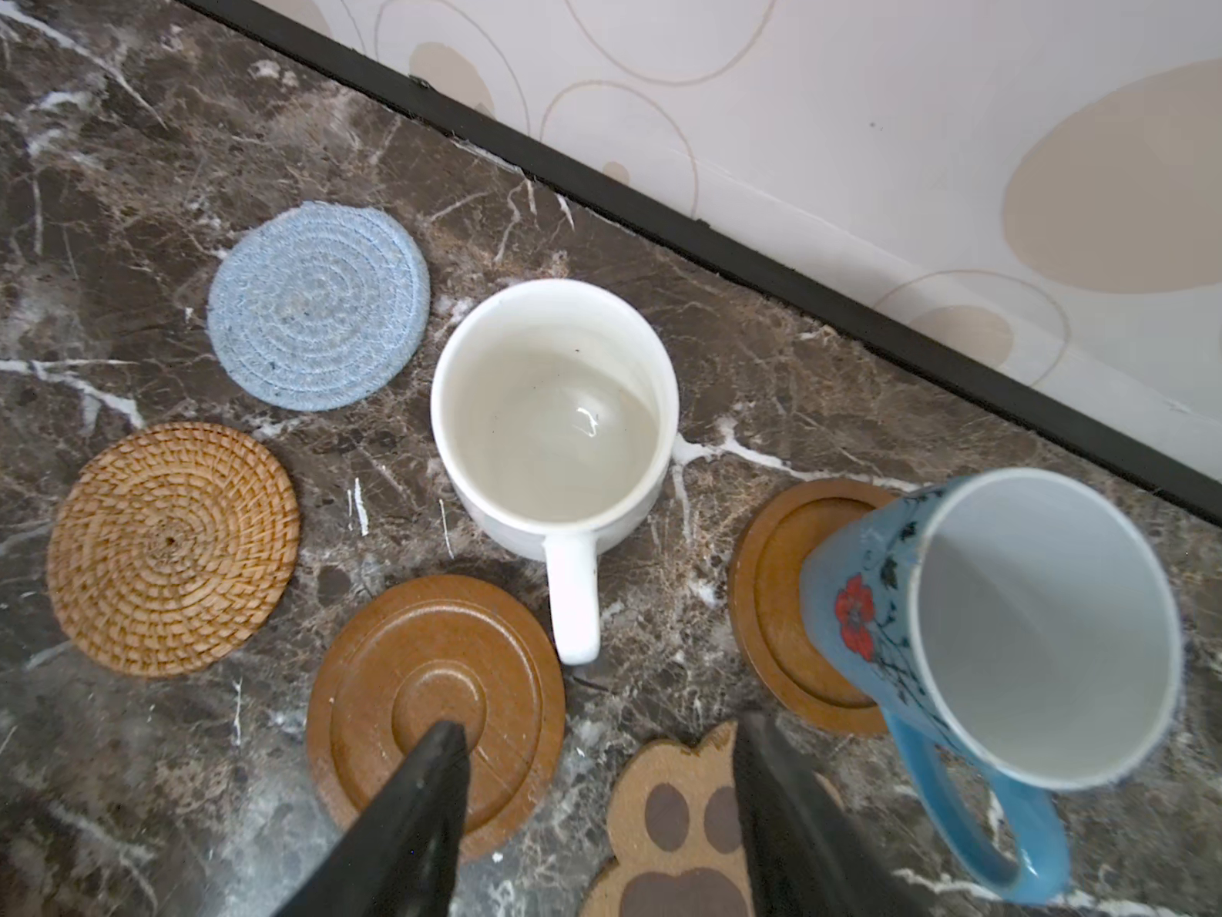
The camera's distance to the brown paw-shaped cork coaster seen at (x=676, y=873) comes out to 22.1 centimeters.
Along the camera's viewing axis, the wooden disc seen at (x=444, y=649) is 23.1 centimeters out.
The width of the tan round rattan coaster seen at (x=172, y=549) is 10.6 centimeters.
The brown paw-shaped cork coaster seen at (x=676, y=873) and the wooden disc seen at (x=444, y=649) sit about 13.4 centimeters from each other.
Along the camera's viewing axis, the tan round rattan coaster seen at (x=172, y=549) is 23.4 centimeters out.
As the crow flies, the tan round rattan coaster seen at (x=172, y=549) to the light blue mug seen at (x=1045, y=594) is 34.9 centimeters.
